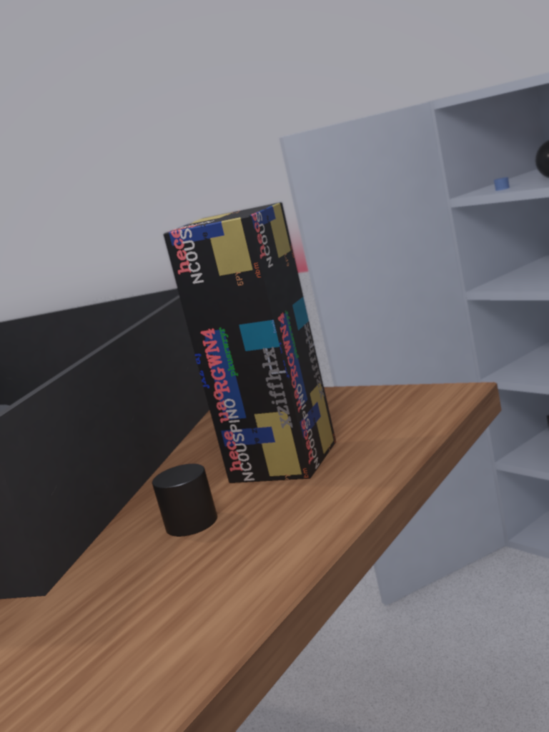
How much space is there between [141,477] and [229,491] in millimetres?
92

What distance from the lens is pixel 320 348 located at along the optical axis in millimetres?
3598

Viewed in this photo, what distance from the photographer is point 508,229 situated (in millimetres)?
1621

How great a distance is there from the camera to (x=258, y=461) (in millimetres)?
625

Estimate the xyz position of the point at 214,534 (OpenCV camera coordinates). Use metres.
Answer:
(-0.041, 0.115, 0.562)

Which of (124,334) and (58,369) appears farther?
(58,369)

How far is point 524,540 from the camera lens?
167.7 cm

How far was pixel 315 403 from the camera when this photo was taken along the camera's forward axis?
2.097ft

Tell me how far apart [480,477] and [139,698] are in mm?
1329

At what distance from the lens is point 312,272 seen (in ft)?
4.664

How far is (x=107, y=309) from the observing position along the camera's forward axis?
2.946 feet

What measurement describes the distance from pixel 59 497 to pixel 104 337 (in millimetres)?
369

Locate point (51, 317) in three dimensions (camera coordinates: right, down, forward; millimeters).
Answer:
(-250, -55, 918)

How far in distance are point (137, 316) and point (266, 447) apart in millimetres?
329

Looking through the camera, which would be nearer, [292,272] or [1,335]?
[292,272]

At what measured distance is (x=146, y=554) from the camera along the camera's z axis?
1.825 ft

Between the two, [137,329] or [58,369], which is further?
[58,369]
